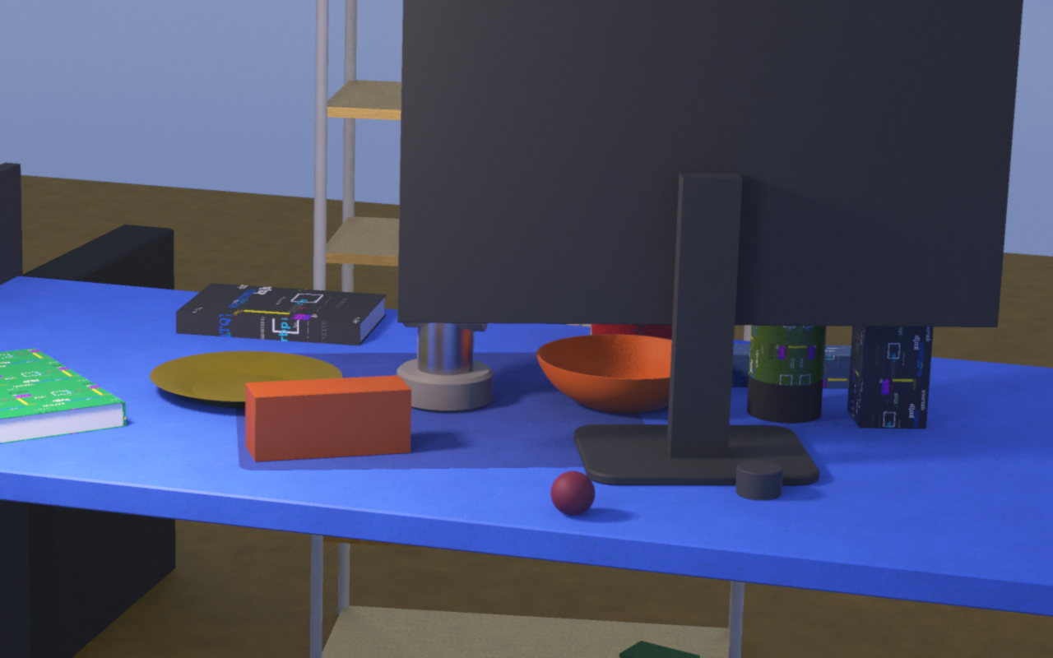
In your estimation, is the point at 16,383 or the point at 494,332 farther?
the point at 494,332

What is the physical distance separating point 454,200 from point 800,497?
42.0 cm

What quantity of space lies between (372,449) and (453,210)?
246 mm

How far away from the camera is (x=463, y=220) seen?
2.325 m

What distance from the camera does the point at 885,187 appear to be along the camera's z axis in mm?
2352

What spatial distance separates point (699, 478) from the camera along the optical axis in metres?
2.321

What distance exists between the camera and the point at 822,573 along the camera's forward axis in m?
2.141

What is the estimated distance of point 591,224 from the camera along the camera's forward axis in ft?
7.665

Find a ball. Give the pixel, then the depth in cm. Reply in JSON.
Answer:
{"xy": [572, 493], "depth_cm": 220.8}

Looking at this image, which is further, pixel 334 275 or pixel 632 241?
pixel 334 275

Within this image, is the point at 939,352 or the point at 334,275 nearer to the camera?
the point at 939,352

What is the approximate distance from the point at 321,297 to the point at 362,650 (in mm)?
1102

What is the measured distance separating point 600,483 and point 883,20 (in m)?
0.500

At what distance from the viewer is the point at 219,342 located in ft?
9.124

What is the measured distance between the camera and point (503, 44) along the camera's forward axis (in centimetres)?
228.7

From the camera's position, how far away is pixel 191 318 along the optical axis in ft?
9.209

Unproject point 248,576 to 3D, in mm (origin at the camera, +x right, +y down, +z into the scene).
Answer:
(-467, 416, 4203)

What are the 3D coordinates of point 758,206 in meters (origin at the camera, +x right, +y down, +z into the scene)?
(0.217, -0.114, 2.346)

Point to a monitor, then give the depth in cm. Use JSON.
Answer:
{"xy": [704, 184], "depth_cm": 230.9}
